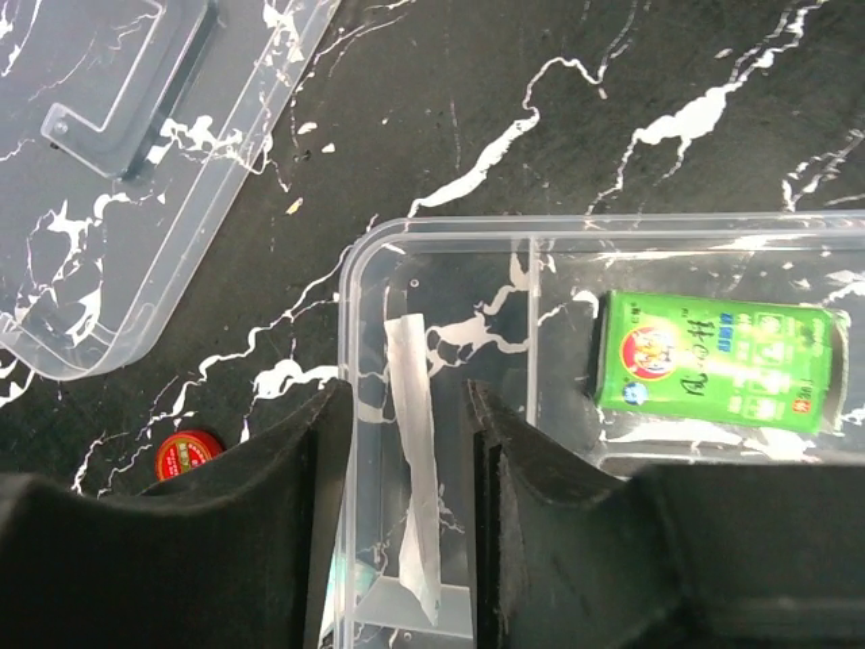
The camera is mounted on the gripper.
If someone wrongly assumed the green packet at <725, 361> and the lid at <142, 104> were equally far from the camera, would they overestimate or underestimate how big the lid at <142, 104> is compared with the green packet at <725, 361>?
Underestimate.

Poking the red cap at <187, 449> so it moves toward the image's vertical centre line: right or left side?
Left.

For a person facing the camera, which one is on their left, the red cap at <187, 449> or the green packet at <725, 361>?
The green packet.

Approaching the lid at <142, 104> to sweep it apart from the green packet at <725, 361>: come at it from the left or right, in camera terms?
Right.

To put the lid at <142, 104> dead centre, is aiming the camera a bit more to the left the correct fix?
Yes.

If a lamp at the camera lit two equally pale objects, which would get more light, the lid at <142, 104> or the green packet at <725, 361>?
The green packet.

